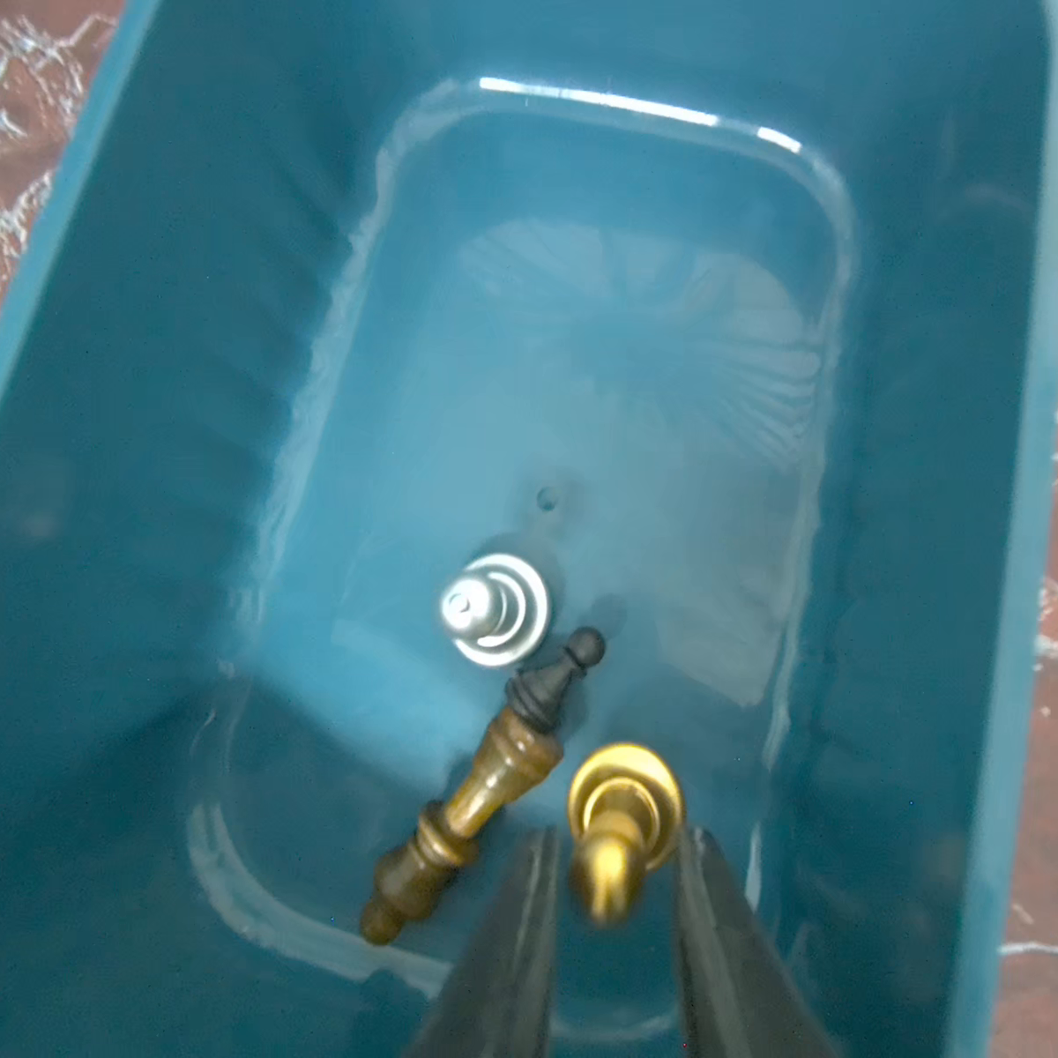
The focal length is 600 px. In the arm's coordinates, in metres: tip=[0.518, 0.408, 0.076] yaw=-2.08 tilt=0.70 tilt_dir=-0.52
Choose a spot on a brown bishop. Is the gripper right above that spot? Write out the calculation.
Brown bishop: pixel (470, 806)
Spot straight below the gripper: (613, 840)
Error right in the picture ≈ -0.031 m
Error up in the picture ≈ 0.000 m
Picture right, in the arm's axes = (cos(yaw), sin(yaw)) = (cos(-2.08), sin(-2.08)) = (-0.487, -0.873)
Picture up, in the arm's axes = (-sin(yaw), cos(yaw)) = (0.873, -0.487)
Move = error right × picture right + error up × picture up = -0.031 × (-0.487, -0.873) + 0.000 × (0.873, -0.487) = (0.015, 0.027) m
Target = tip + move = (0.518, 0.408) + (0.015, 0.027) = (0.533, 0.435) m
Distance to move = √(0.015² + 0.027²) = 0.031 m
Lined up (within 0.02 m)? 0.031 ≥ 0.02, so no
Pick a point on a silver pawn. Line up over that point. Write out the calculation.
Silver pawn: pixel (495, 608)
Spot straight below the gripper: (613, 840)
Error right in the picture ≈ -0.027 m
Error up in the picture ≈ 0.040 m
Picture right, in the arm's axes = (cos(yaw), sin(yaw)) = (cos(-2.08), sin(-2.08)) = (-0.487, -0.873)
Picture up, in the arm's axes = (-sin(yaw), cos(yaw)) = (0.873, -0.487)
Move = error right × picture right + error up × picture up = -0.027 × (-0.487, -0.873) + 0.040 × (0.873, -0.487) = (0.048, 0.004) m
Target = tip + move = (0.518, 0.408) + (0.048, 0.004) = (0.566, 0.412) m
Distance to move = √(0.048² + 0.004²) = 0.048 m
Lined up before the move (within 0.02 m)? 0.048 ≥ 0.02, so no
